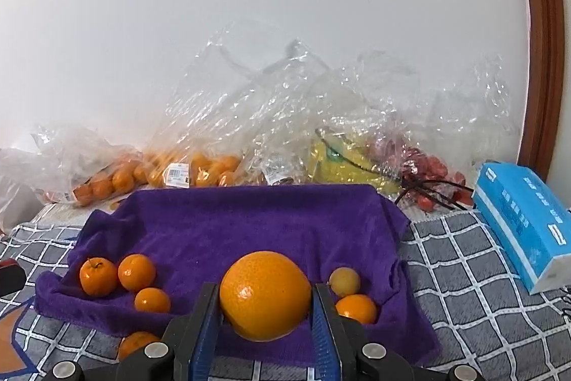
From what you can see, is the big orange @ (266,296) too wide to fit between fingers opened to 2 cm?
Yes
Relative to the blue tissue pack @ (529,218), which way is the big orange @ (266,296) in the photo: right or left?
left
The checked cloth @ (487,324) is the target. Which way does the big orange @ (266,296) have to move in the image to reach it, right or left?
right
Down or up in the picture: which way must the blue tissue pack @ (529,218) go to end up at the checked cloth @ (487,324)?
down
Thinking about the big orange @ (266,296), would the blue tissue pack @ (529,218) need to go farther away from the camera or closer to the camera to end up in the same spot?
closer
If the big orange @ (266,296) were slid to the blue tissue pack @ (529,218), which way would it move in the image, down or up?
up
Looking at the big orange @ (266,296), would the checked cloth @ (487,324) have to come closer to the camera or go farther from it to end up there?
closer
